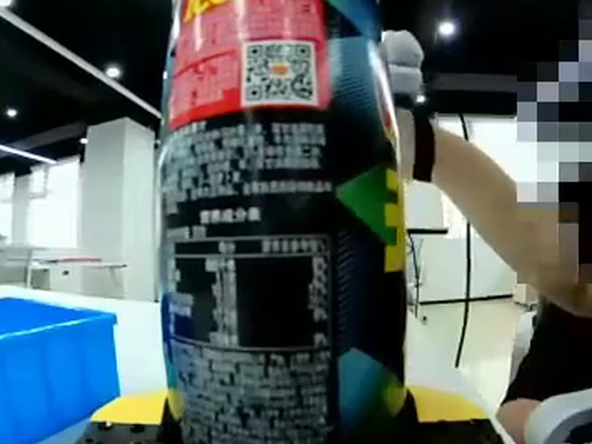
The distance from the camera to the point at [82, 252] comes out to 156.8 inches.
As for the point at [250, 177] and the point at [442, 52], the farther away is the point at [442, 52].
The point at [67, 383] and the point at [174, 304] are 7.6 inches apart.
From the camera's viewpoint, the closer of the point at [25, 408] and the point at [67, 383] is the point at [25, 408].
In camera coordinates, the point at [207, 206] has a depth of 2.7 inches.
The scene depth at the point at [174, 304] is 2.9 inches.
